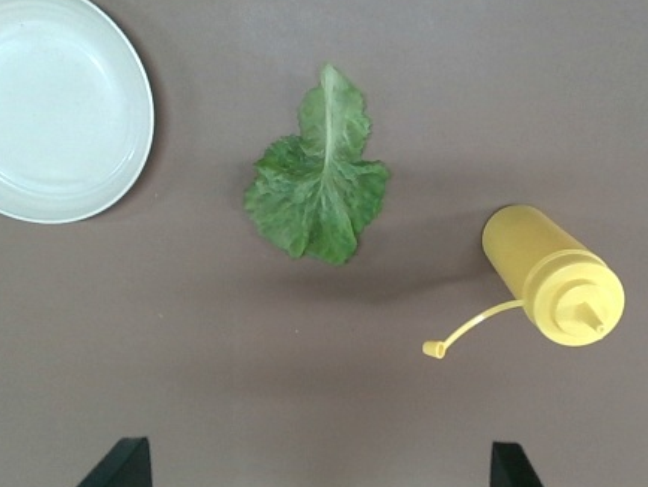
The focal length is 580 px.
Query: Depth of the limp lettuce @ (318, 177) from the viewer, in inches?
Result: 19.9 inches
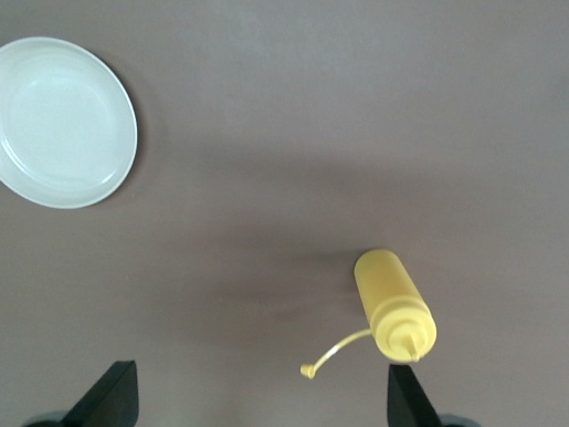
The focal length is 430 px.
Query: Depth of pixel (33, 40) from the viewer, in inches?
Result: 19.1 inches
